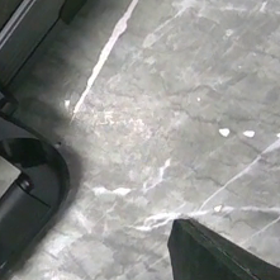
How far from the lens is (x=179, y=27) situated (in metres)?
0.276

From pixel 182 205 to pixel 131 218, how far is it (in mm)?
26

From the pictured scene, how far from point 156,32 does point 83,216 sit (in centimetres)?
9.8

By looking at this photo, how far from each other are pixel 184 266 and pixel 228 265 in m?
0.031

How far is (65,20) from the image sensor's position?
270 mm

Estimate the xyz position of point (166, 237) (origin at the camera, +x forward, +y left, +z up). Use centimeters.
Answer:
(27.0, -1.1, -4.7)

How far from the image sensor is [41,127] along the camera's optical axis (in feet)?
0.940

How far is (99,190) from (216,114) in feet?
0.219

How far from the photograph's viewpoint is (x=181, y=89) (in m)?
0.274

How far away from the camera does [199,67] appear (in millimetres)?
273

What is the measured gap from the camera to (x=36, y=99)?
0.288 m

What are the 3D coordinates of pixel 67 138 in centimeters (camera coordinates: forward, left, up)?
(28.4, 3.8, 0.1)

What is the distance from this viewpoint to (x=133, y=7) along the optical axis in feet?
0.922

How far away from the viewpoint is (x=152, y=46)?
0.912 ft

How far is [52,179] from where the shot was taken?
265 millimetres

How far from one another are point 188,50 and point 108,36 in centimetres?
4.0

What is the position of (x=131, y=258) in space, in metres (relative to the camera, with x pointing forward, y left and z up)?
(0.273, 0.005, -0.058)
